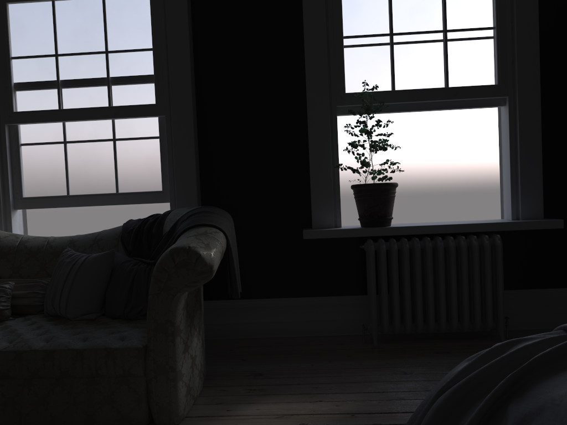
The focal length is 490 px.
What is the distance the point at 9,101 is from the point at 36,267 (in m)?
1.54

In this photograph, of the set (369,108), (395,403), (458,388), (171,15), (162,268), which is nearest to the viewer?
(458,388)

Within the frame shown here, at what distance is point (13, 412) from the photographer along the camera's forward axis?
2575 mm

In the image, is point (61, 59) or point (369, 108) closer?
point (369, 108)

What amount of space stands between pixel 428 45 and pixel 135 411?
3.39 m

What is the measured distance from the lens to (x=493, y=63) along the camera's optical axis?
393 centimetres

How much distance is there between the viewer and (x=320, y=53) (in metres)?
3.94

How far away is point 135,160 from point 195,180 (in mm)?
569

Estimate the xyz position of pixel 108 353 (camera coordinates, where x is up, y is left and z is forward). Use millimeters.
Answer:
(-685, 912, 2554)

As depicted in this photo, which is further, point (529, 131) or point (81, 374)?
point (529, 131)

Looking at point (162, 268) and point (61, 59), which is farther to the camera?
point (61, 59)

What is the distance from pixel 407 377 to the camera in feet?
10.2

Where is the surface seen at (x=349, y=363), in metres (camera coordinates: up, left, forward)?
(-0.98, -0.45, 3.40)

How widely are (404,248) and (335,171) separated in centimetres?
83

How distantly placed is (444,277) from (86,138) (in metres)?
3.15

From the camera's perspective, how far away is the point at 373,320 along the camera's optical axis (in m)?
3.76

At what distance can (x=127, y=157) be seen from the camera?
416 cm

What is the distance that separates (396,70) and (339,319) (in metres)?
2.10

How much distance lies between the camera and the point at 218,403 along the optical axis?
9.27ft

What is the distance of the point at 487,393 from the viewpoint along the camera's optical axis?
1.51 m

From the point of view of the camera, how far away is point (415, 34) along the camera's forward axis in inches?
155

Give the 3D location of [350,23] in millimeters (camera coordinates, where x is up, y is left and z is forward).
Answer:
(1609, -544, 3972)

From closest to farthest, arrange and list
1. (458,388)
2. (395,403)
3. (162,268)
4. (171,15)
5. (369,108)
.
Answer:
(458,388) → (162,268) → (395,403) → (369,108) → (171,15)
